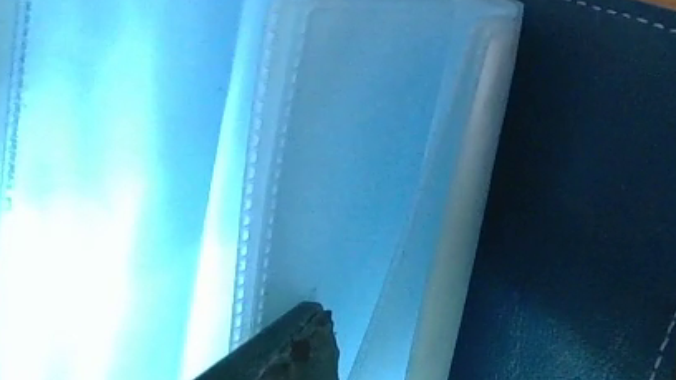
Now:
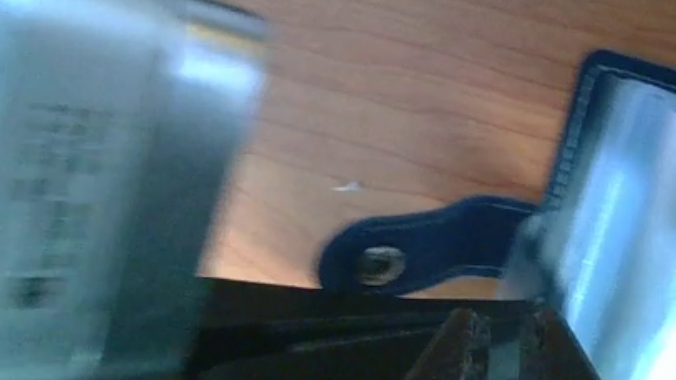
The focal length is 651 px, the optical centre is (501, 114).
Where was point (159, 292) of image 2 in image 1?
moved
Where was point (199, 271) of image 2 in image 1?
out of view
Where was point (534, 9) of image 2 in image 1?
out of view
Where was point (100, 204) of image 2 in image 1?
out of view
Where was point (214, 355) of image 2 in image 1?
out of view
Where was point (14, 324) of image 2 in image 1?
out of view
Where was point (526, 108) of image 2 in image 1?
out of view
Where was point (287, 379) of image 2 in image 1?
out of view
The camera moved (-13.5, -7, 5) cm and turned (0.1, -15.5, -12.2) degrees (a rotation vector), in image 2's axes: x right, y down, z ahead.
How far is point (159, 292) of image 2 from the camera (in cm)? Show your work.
In image 1: it moved, so can't triangulate
Estimated depth ≈ 7.0 cm
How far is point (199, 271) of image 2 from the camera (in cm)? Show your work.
In image 1: out of view, so can't triangulate
Estimated depth ≈ 7.2 cm
